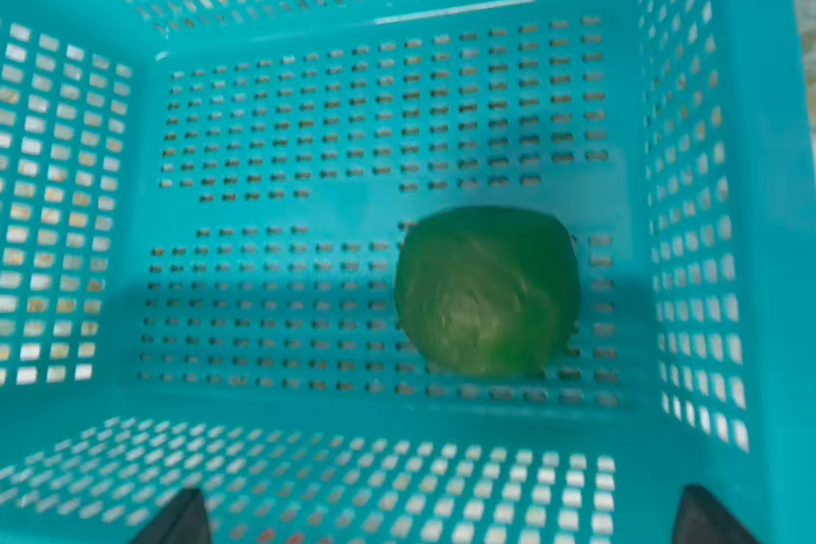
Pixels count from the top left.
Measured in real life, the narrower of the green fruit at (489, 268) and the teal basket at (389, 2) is the green fruit.
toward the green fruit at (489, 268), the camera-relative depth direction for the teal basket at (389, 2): closer
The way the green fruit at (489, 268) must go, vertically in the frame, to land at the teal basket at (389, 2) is up.
